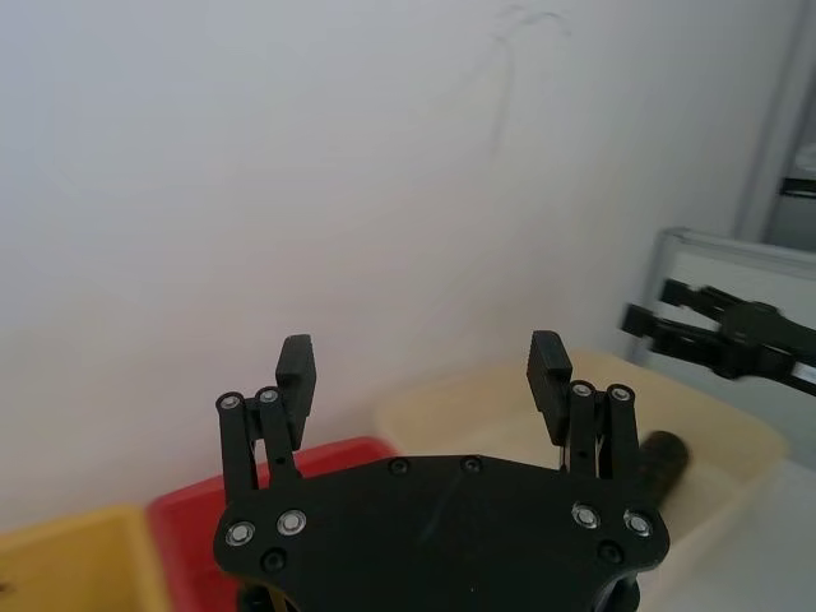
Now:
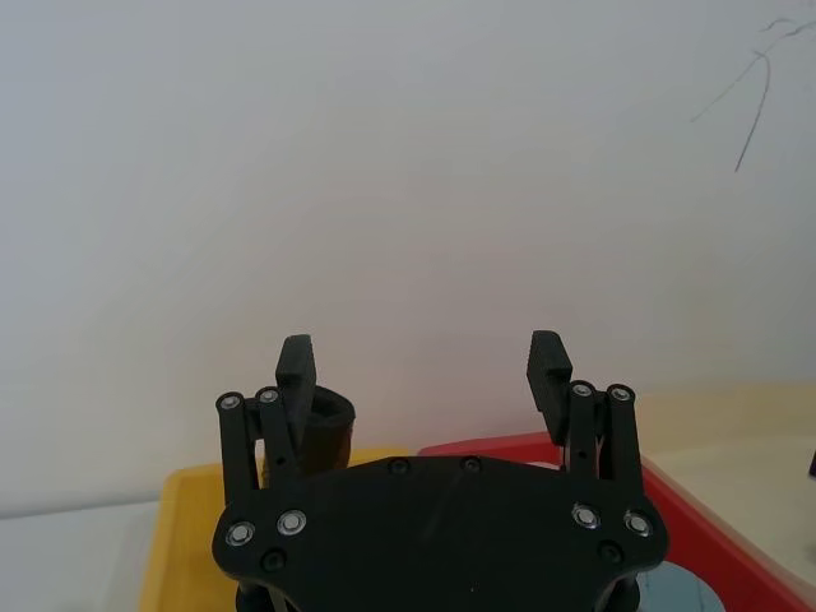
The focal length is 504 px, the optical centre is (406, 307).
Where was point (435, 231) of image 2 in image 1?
[150, 226]
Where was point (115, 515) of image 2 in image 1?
out of view
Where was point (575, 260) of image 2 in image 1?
[335, 254]
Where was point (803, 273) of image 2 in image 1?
[557, 258]
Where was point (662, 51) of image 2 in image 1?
[406, 29]
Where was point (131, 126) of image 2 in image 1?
out of view
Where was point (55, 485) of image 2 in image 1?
out of view
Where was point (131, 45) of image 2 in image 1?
out of view
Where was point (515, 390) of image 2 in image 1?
hidden
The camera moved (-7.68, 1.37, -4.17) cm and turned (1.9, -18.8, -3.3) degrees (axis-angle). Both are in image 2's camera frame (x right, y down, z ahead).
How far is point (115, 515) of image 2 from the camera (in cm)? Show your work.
In image 1: out of view, so can't triangulate
Depth ~ 44.2 cm
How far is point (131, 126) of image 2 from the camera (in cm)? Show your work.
In image 1: out of view, so can't triangulate
Depth ~ 34.2 cm
